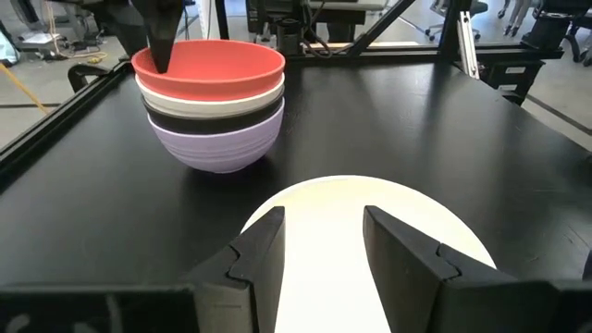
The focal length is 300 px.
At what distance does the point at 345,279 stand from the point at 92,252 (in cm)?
23.0

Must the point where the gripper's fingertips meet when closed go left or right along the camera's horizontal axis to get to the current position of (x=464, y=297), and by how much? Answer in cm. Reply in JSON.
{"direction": "right", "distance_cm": 1.9}

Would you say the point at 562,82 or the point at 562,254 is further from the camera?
the point at 562,82

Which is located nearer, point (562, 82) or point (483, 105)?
point (483, 105)

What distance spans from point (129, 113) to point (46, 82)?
3162 mm

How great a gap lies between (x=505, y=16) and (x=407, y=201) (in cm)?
485.3

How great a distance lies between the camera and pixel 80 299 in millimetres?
35

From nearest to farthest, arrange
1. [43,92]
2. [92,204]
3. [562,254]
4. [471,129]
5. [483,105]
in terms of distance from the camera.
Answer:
[562,254]
[92,204]
[471,129]
[483,105]
[43,92]

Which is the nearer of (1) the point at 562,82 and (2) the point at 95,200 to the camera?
(2) the point at 95,200

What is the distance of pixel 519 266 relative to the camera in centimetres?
25.6

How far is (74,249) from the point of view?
274 mm

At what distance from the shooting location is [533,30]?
2.351 ft

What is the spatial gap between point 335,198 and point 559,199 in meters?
0.257

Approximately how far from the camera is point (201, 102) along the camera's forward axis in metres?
0.268

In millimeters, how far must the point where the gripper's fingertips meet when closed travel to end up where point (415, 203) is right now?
153

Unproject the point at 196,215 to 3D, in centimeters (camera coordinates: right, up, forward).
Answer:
(-10.5, -4.7, 30.8)

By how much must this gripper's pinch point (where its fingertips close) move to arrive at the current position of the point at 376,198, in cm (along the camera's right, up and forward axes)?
(5.7, -0.6, 14.5)

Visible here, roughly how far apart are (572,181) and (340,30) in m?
0.797

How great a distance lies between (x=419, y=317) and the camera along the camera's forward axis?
0.223 feet

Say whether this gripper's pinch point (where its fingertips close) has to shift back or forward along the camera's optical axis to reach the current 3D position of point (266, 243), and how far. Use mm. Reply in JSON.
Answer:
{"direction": "back", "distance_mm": 35}

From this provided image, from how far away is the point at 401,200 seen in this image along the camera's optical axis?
0.802ft

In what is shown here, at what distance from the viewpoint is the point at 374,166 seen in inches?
14.60

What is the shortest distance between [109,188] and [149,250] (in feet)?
0.386

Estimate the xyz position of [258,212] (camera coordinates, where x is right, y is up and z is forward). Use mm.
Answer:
(-31, -33, 234)

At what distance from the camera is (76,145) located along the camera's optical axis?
0.413 metres

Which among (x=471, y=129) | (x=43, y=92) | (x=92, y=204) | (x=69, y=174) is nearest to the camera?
(x=92, y=204)

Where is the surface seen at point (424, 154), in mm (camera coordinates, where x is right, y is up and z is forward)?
(165, 20, 392)
